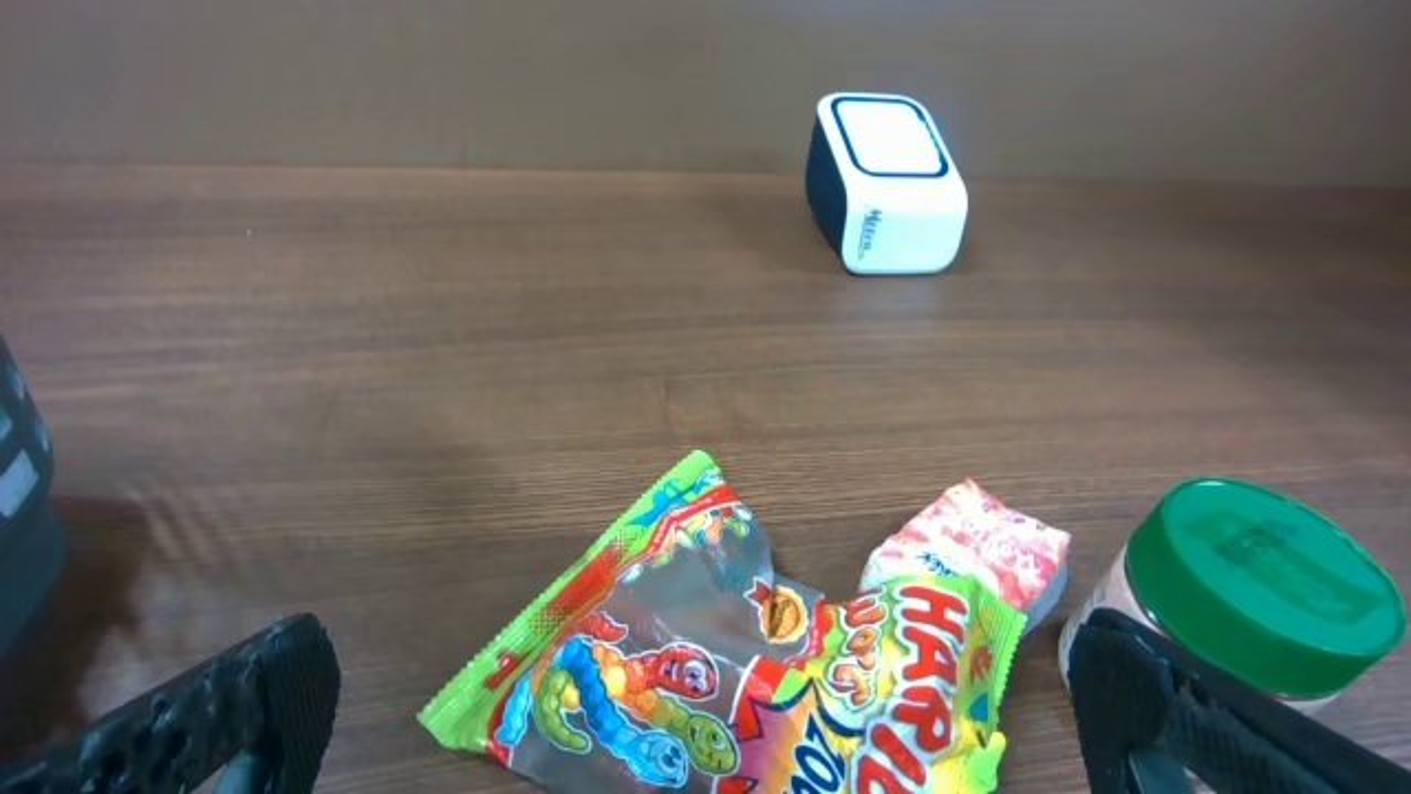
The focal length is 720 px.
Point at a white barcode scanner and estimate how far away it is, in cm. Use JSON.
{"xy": [889, 199], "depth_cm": 46.8}
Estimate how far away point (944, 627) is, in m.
0.22
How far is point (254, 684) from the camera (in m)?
0.08
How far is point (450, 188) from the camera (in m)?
0.54
